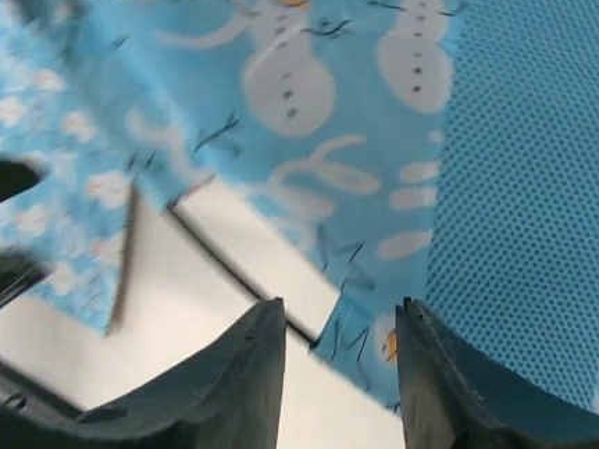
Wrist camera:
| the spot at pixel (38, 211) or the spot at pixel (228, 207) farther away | the spot at pixel (38, 211) |
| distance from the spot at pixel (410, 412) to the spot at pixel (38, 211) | 52.2 cm |
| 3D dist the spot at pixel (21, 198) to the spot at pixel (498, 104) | 50.5 cm |
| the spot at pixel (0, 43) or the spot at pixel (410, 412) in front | the spot at pixel (410, 412) |
